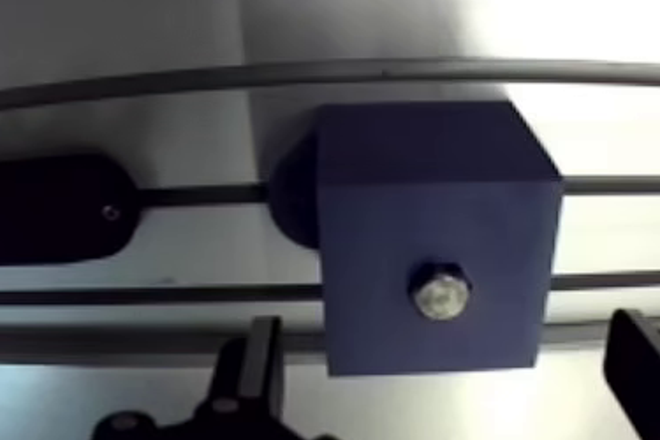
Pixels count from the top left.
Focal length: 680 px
To centre the metal bolt seen at column 437, row 284 in a zoomed-in view, which direction should the view window pan, right or left?
(1) left (2) right
2
Would someone be mistaken to describe the matte blue plastic cube-shaped block seen at column 437, row 176 as smaller than the metal bolt seen at column 437, row 284?
(1) no (2) yes
2
Viewing this photo on a small screen that starts at the top and scrolls down, which of the metal bolt seen at column 437, row 284 or the matte blue plastic cube-shaped block seen at column 437, row 176 comes into view last?
(1) the matte blue plastic cube-shaped block (2) the metal bolt
2
Suppose the length of the metal bolt seen at column 437, row 284 minus the length of the matte blue plastic cube-shaped block seen at column 437, row 176 came out above zero. Must something have gone wrong?
(1) yes (2) no
1
